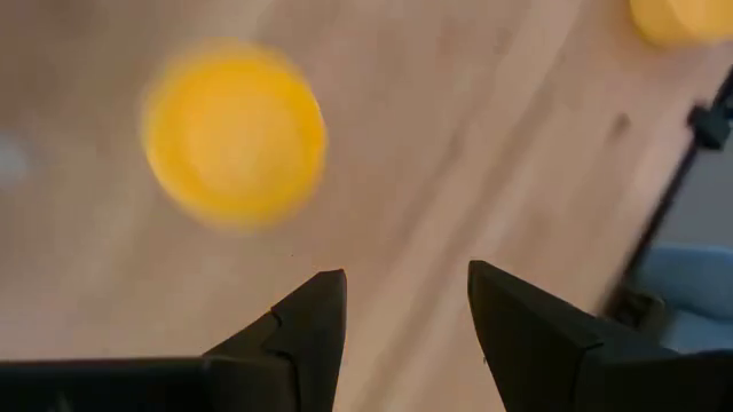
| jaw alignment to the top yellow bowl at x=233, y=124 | Left by 120 millimetres / up by 19 millimetres |
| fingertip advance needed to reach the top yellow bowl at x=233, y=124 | 205 millimetres |
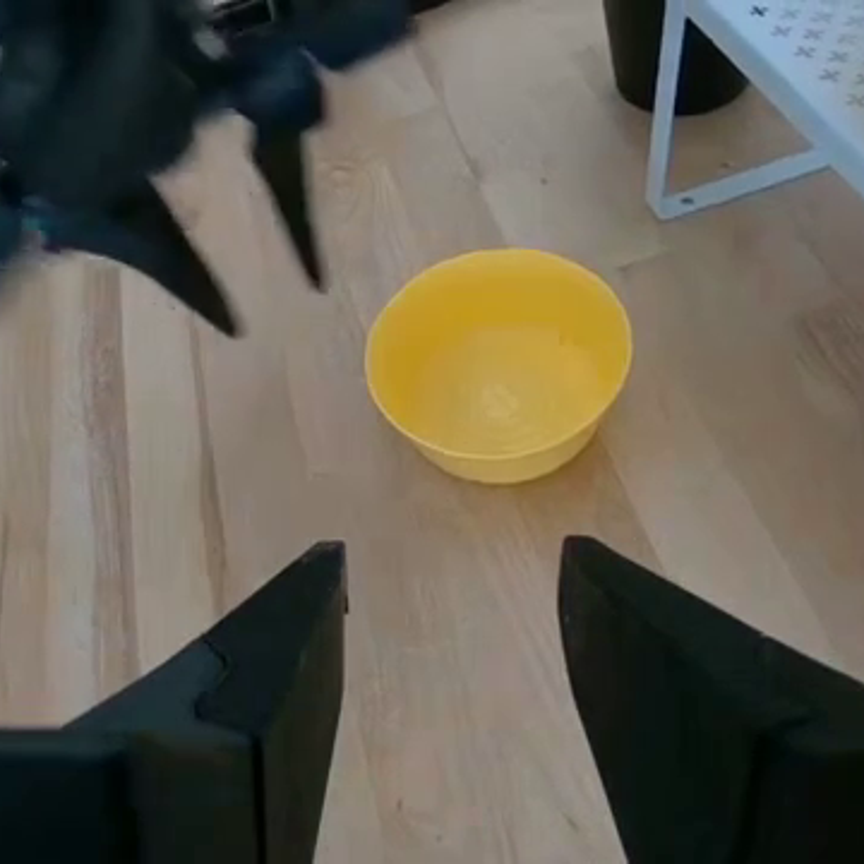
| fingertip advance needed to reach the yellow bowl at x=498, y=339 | 298 millimetres |
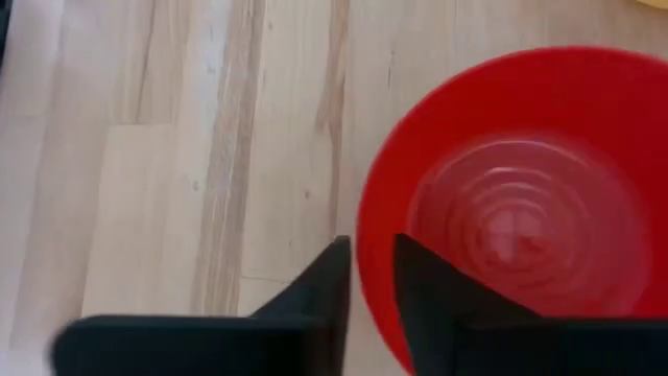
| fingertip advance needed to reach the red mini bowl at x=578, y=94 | 19 millimetres |
